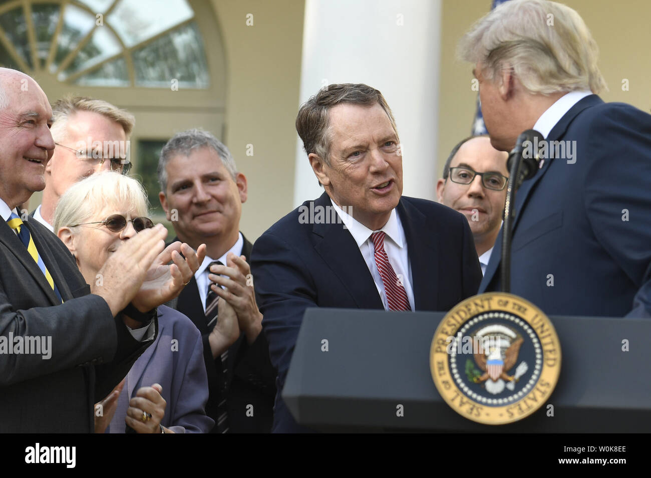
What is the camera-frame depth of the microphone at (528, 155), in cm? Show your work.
Opposite edges: (542, 136), (514, 186)
Physical span across the view ≈ 13.3 cm
Span in pixels = √((542 − 514)² + (186 − 136)²) = 57 px
Focal length ≈ 840 px
Distance from the camera = focal length × physical span ÷ span in pixels = 840 × 13.3 ÷ 57 = 196.0 cm
